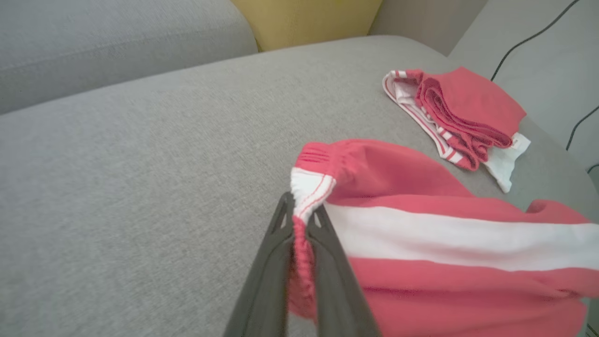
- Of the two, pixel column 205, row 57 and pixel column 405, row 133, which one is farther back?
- pixel column 205, row 57
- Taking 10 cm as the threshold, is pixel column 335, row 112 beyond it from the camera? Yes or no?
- yes
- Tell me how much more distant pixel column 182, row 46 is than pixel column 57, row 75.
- 8.6 cm
